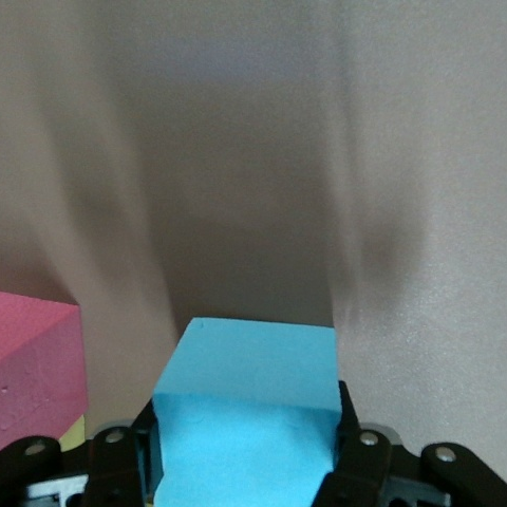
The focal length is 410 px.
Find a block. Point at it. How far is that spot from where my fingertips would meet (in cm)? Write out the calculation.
Where the fingertips would meet: at (254, 412), depth ≈ 16.4 cm
Block: at (247, 395), depth ≈ 12.3 cm
Ahead = object depth − fingertip depth = 12.3 − 16.4 = -4.1 cm
Right of the fingertips ≈ 0.1 cm
Down from the fingertips ≈ -2.1 cm
Distance = √(ahead² + right² + down²) = √((-4.1)² + 0.1² + (-2.1)²) = 4.6 cm
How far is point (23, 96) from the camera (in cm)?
16.5
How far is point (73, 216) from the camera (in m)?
0.178
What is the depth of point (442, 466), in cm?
10.2
